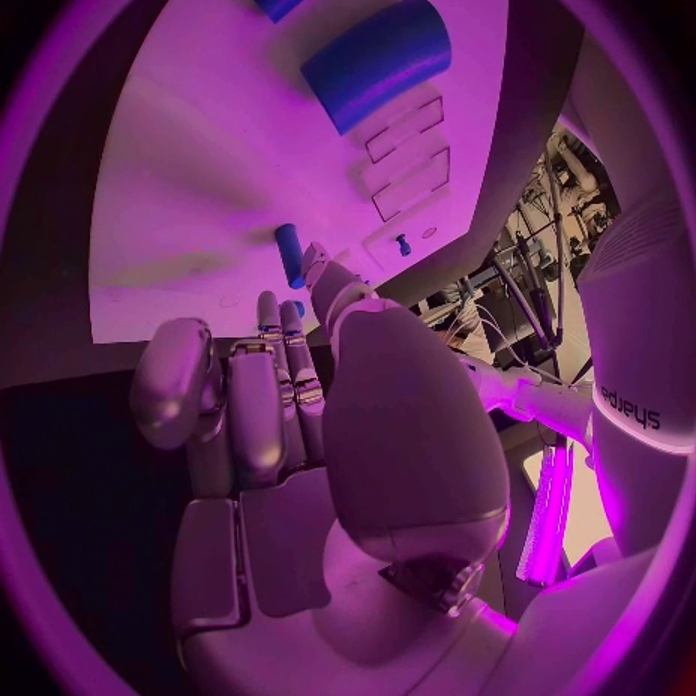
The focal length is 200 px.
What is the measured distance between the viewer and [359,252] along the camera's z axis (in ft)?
0.78

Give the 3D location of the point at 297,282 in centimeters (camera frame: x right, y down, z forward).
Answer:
(-3.4, -3.6, 13.4)

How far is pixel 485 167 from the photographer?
0.17 m

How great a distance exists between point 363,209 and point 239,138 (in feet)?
0.40

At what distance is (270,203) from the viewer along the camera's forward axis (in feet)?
0.41

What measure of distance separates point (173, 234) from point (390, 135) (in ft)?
0.49

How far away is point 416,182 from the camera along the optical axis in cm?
13.9

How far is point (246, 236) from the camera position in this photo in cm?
13.7

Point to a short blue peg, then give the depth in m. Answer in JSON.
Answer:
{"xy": [288, 257], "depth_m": 0.134}

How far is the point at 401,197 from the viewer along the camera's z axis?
150 millimetres

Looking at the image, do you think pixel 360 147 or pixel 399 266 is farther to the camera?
pixel 399 266

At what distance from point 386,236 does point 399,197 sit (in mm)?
77

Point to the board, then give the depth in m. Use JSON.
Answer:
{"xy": [243, 168], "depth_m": 0.092}

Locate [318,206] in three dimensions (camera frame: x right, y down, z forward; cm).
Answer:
(-2.3, -9.2, 14.8)

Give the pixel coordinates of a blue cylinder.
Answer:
(375, 65)

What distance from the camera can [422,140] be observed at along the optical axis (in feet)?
0.34

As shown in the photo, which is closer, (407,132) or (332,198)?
(407,132)

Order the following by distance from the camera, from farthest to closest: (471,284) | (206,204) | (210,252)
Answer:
(471,284) → (210,252) → (206,204)

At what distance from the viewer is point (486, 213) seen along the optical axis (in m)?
0.27

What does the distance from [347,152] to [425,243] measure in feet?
0.68
